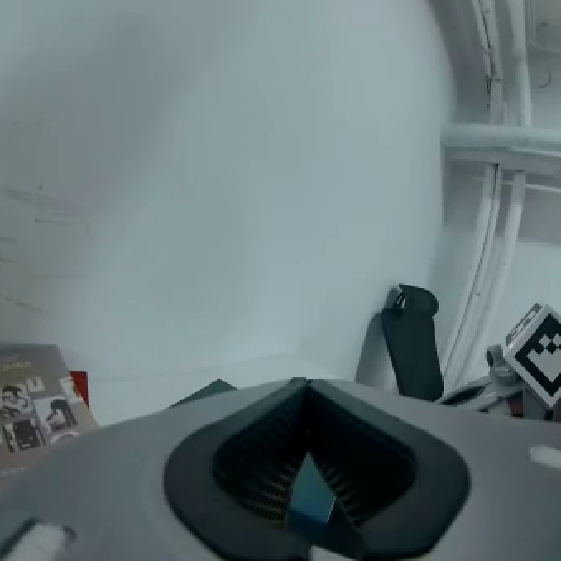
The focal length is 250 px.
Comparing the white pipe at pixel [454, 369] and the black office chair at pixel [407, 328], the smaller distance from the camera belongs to the black office chair.
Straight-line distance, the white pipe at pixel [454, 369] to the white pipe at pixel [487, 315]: 44 centimeters.
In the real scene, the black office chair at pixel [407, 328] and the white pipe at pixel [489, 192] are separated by 113 centimeters, point to point.
